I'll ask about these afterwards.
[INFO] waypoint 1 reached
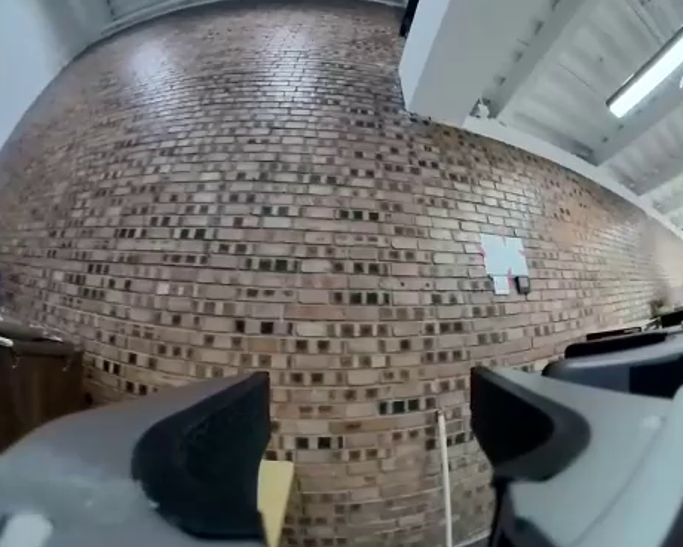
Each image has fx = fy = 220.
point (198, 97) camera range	1095 millimetres
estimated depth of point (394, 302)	866 millimetres
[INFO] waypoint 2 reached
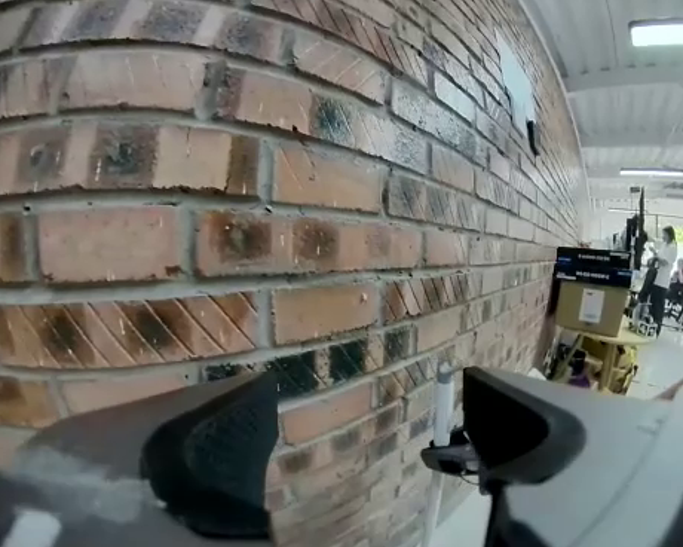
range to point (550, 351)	1090 millimetres
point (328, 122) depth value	178 millimetres
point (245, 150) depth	150 millimetres
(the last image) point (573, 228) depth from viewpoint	1219 millimetres
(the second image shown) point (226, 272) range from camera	160 millimetres
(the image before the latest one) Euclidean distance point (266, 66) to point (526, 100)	2010 millimetres
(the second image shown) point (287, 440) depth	206 millimetres
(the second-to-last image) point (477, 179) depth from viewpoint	1062 millimetres
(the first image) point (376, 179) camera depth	1002 millimetres
